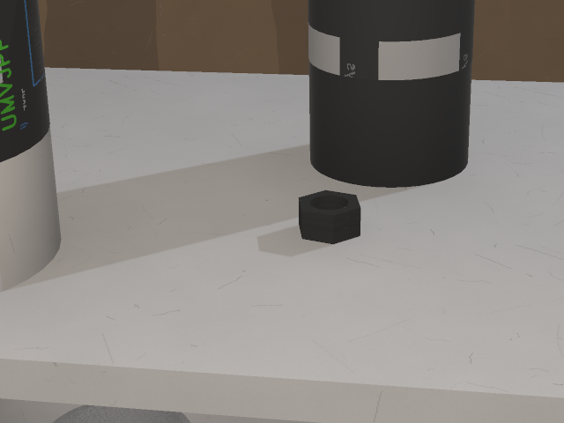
(1) In this picture, how far from the camera is the nut near (329, 217)? A rough figure will do.
Solution: ~390 mm
(2) Report the depth value at the surface at (221, 323). A rough figure will do.
Solution: ~345 mm
(3) Is it the case that the surface at (351, 114) lies farther from the camera than the surface at (261, 392)?
Solution: Yes
